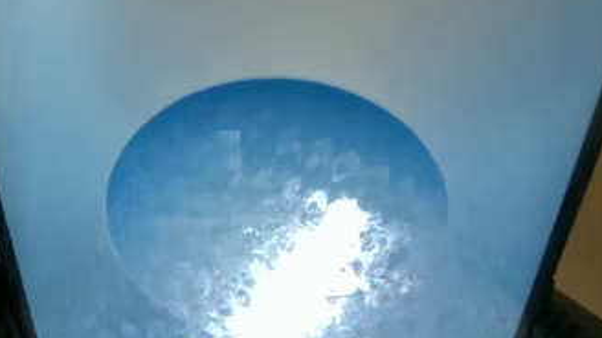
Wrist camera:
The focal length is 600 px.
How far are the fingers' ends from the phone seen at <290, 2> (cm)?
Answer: Distance is 5.4 centimeters.
